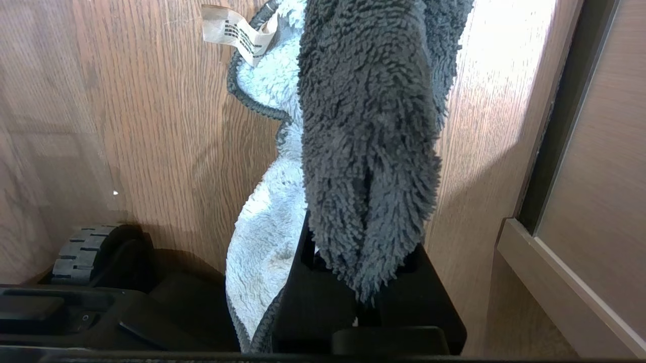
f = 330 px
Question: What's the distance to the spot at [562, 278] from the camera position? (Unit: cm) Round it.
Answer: Around 38 cm.

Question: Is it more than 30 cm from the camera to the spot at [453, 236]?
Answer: Yes.

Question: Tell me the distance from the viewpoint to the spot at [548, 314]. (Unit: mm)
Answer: Around 402 mm.

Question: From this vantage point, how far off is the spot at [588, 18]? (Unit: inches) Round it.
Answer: Around 15 in.

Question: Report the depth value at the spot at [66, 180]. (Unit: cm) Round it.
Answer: Around 50 cm.

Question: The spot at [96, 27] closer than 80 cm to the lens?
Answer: Yes.

